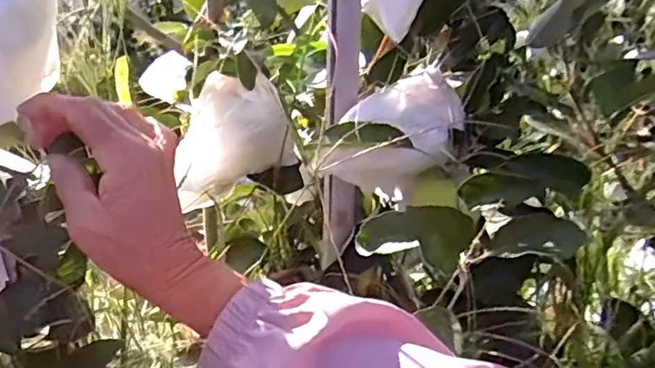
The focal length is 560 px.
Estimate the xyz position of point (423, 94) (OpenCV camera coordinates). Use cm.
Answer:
(7.5, -7.3, 46.7)

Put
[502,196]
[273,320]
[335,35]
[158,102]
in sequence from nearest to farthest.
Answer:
[273,320] → [502,196] → [335,35] → [158,102]

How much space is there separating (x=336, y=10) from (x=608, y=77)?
0.827ft

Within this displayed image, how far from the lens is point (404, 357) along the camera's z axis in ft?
0.97

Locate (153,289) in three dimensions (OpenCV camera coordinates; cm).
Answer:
(-9.8, 5.9, 30.1)

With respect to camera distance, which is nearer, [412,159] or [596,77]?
[412,159]

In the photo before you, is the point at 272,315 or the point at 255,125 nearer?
the point at 272,315

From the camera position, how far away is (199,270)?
12.04 inches

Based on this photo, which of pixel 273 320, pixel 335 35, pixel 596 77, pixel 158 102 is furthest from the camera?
pixel 158 102

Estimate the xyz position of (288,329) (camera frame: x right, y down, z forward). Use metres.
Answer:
(-0.021, 0.074, 0.284)

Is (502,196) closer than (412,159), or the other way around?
(502,196)

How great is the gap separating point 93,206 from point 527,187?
0.907 feet

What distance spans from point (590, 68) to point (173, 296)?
0.44 m

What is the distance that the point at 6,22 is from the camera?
32.4 centimetres

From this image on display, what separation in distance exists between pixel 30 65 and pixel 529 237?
1.156 ft

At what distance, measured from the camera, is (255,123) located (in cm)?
55.9

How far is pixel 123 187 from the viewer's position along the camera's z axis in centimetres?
30.1

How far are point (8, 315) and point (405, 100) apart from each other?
337mm

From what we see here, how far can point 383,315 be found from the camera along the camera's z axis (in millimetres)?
313

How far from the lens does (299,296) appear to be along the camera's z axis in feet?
0.99

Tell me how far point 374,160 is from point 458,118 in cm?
7.4

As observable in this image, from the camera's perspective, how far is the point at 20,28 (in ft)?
1.10

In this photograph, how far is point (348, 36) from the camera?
1.518 feet
